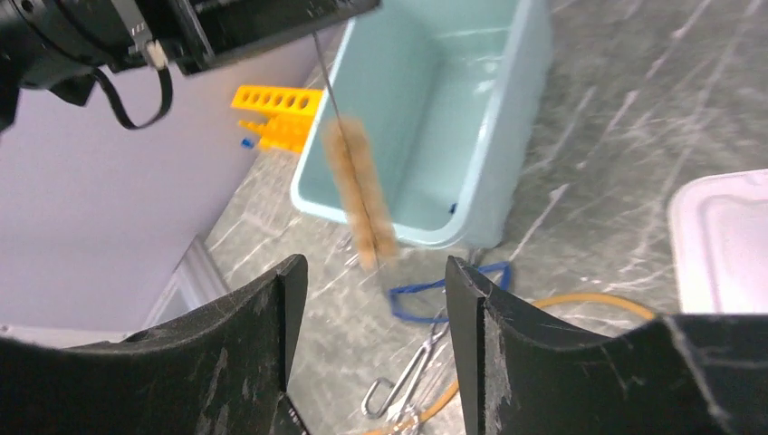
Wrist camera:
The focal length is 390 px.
How should I move, left or right, to get my gripper in line with the white lid @ (718, 206)?
Easy: right.
how much further does the gripper need to advance to be level with the white lid @ (718, 206)
0.131 m forward.
